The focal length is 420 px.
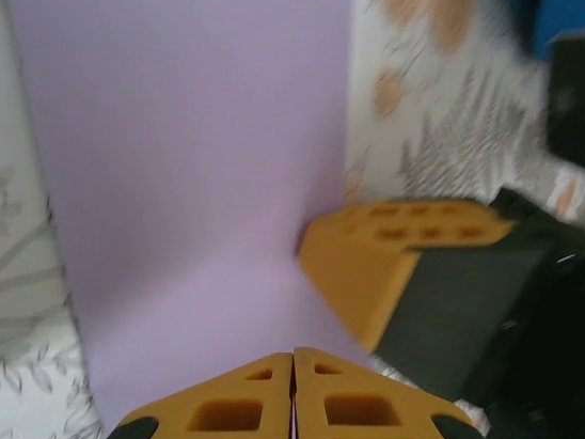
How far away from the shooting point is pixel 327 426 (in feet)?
0.201

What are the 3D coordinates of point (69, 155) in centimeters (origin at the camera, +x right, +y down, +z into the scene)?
(-4.6, -1.3, 8.6)

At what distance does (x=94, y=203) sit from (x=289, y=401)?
6.0cm

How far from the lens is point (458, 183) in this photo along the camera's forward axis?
23.2 centimetres

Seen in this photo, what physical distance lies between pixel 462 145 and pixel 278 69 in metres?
0.141

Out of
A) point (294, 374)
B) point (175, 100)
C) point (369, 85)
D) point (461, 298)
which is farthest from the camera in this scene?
point (369, 85)

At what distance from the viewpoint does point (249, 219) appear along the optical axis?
0.416ft

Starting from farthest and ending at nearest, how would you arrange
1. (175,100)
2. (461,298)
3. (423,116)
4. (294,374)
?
1. (423,116)
2. (461,298)
3. (175,100)
4. (294,374)

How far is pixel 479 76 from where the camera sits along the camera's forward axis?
8.52 inches

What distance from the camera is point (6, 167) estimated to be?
7.8 cm

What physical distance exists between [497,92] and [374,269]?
173mm

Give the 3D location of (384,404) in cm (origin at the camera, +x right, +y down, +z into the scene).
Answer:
(1.5, 3.0, 7.0)

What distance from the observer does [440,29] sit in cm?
17.7

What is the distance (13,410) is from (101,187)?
5.3 cm

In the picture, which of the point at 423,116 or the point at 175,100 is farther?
the point at 423,116

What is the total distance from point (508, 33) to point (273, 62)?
0.573 feet

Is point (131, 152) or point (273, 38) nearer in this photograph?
point (131, 152)

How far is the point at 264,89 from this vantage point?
11.8cm

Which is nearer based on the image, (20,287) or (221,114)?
(20,287)

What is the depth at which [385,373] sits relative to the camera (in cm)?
22.1

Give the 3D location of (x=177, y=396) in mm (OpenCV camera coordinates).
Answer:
(-19, 30, 70)

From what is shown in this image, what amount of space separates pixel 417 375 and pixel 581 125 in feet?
0.307

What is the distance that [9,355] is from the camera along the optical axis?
0.288 ft
